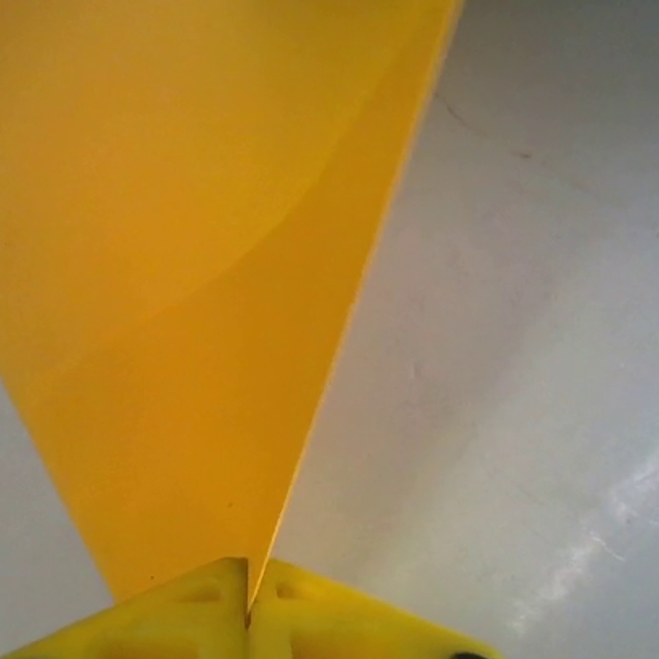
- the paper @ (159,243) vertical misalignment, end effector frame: Up by 4.2 cm.
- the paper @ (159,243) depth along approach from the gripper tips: 3.8 cm.
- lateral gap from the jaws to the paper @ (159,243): Left by 1.5 cm.
